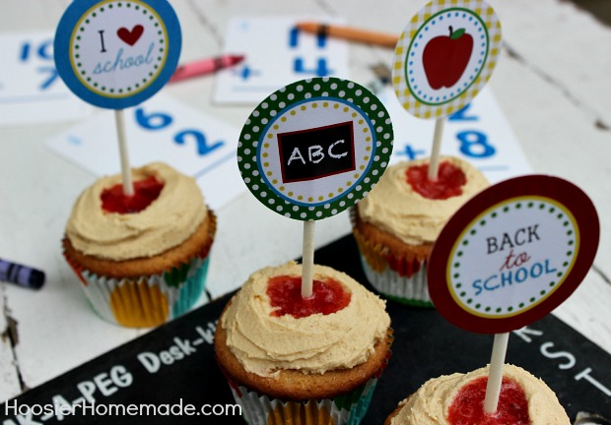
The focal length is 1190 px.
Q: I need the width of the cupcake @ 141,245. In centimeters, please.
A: 7.3 cm.
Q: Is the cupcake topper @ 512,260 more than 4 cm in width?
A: Yes.
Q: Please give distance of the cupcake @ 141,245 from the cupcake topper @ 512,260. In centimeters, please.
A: 18.1 cm.
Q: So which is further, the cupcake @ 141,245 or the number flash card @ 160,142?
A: The number flash card.
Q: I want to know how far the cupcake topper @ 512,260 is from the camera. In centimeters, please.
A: 40.5 cm.
